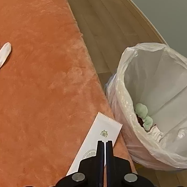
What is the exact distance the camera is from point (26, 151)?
205mm

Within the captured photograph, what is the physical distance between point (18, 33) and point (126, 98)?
10.45 inches

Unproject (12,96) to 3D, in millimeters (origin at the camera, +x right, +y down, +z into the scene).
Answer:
(-131, 4, 241)

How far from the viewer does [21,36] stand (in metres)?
0.309

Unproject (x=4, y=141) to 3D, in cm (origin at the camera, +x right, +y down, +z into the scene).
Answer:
(-13.2, 6.7, 20.5)

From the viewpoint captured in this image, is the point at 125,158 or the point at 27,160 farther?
the point at 125,158

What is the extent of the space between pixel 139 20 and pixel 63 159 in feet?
4.460

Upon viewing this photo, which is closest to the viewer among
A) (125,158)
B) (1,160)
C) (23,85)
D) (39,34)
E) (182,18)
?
(1,160)

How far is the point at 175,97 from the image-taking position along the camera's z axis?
1.300 ft

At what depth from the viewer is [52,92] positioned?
258 mm

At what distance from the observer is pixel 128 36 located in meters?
1.139

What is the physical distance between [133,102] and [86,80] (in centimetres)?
20.3

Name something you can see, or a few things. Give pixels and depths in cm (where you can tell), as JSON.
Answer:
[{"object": "bin", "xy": [157, 79], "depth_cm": 39.7}, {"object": "long white comb wrapper", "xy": [96, 139]}]

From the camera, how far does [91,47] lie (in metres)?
1.008

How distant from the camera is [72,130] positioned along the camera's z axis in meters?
0.234

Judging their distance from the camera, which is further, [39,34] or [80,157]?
[39,34]

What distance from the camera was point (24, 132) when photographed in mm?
217

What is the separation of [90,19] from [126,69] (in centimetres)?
103.3
